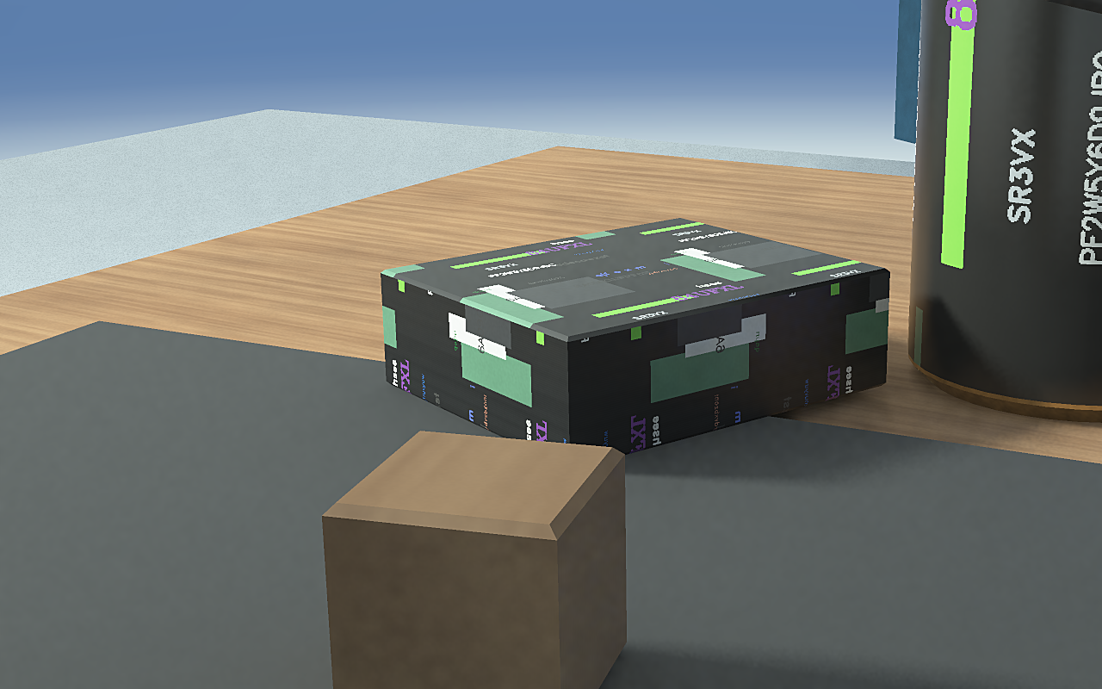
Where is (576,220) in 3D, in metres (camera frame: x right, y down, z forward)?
(0.009, -0.041, 0.553)

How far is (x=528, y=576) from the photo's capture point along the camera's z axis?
0.689ft

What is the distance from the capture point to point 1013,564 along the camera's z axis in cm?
27.2

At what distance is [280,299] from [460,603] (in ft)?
0.851

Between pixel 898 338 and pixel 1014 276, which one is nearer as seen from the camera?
pixel 1014 276

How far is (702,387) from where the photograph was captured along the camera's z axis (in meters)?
0.333

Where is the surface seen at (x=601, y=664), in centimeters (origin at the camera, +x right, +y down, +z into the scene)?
(0.7, 4.5, 23.2)

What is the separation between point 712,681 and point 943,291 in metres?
0.148

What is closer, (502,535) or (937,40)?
(502,535)

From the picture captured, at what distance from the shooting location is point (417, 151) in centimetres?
540.0

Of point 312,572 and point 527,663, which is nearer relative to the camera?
point 527,663

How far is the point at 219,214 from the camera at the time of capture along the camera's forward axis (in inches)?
176.51

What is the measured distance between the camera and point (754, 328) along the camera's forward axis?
338mm

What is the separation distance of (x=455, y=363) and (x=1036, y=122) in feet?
0.419

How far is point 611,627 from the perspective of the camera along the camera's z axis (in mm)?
236

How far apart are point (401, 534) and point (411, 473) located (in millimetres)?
15

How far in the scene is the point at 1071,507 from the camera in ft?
0.969

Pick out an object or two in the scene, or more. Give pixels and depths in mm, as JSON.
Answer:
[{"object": "box", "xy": [634, 333], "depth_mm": 320}]
